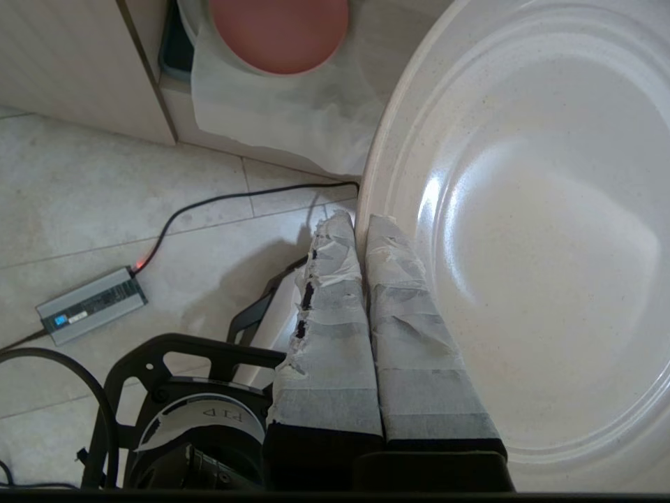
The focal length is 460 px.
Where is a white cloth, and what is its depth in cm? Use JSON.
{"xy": [292, 111], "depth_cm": 69.7}
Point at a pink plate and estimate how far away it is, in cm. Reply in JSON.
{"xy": [279, 31], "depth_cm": 66.0}
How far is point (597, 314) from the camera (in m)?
0.185
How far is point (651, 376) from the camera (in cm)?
18.9
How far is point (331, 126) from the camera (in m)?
0.723
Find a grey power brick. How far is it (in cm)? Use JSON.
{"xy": [92, 304], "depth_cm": 104.8}
